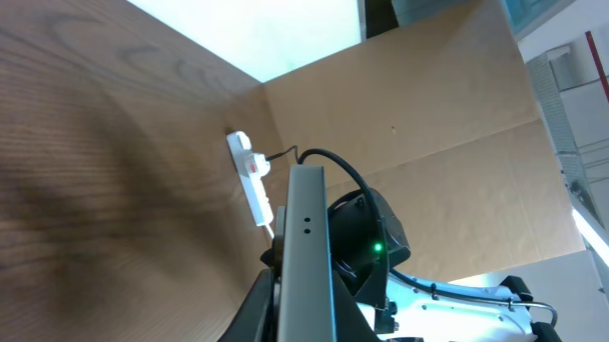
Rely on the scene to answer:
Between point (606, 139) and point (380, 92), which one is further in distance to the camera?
point (606, 139)

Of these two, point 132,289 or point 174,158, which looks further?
point 174,158

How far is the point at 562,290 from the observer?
9.037 feet

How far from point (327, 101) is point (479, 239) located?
64.5 centimetres

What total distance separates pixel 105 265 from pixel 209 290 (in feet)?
0.593

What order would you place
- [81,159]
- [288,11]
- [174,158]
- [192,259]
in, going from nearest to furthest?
[81,159]
[192,259]
[174,158]
[288,11]

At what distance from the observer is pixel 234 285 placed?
0.543 metres

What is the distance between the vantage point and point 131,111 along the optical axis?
434 millimetres

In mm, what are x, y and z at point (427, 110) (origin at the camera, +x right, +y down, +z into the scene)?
(383, -189, 1007)

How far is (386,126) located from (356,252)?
834 millimetres

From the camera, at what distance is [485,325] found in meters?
0.339

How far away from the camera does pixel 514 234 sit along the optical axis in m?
0.961

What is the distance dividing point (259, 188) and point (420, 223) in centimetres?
56.7

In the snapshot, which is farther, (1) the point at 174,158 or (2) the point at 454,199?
(2) the point at 454,199

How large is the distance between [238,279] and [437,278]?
70.7cm

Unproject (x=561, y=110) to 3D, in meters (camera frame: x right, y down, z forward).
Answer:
(2.198, -0.519, 2.717)

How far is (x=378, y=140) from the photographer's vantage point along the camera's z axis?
3.428 feet

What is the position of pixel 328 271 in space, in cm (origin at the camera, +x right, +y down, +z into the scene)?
(0.6, 2.5, 7.9)

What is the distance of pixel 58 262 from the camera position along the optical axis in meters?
0.278

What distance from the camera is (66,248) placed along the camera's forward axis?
289 mm

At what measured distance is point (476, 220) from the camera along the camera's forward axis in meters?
0.986

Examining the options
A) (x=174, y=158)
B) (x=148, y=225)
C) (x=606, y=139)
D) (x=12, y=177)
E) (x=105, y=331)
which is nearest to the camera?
(x=12, y=177)

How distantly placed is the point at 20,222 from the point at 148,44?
1.201 feet
